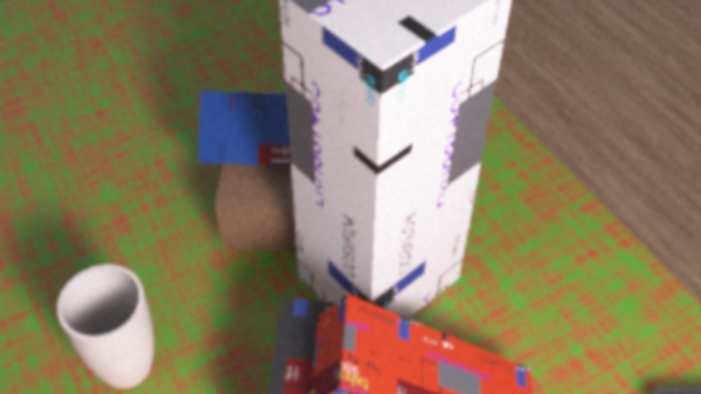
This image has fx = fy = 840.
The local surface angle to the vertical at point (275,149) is 49 degrees.
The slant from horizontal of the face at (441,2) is 0 degrees.
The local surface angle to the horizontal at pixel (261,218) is 89 degrees.
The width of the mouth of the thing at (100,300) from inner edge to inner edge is 4 cm.
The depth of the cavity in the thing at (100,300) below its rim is 7 cm.
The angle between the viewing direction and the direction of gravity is 38 degrees.
